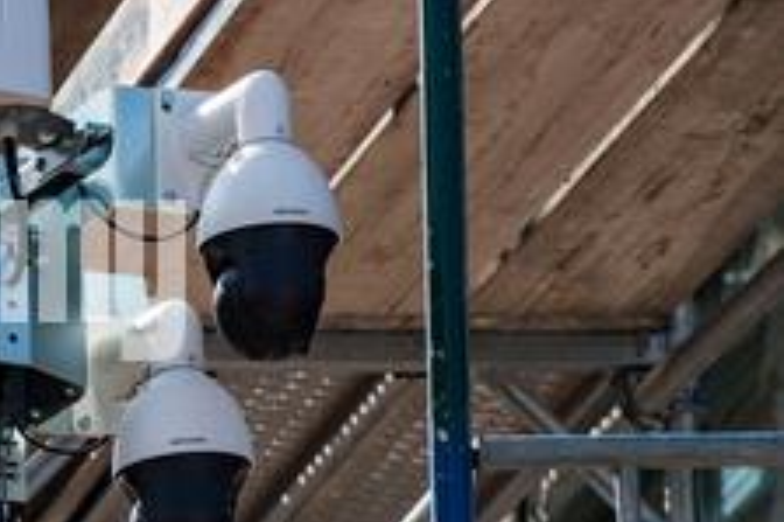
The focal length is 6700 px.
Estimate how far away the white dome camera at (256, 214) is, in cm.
907.0
